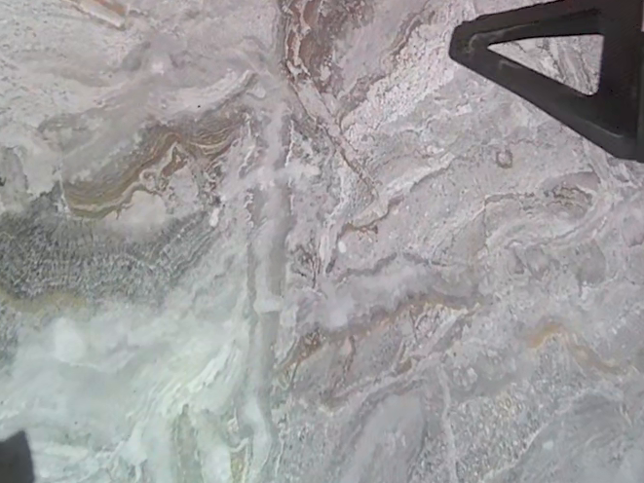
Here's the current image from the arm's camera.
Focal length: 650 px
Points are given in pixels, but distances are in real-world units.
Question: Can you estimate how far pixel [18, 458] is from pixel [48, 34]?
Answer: 21.7 centimeters.

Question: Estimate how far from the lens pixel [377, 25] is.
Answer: 36.2 centimeters.

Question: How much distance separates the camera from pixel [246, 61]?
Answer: 31.7 centimeters.

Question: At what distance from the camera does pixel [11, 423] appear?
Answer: 24.4 centimeters.

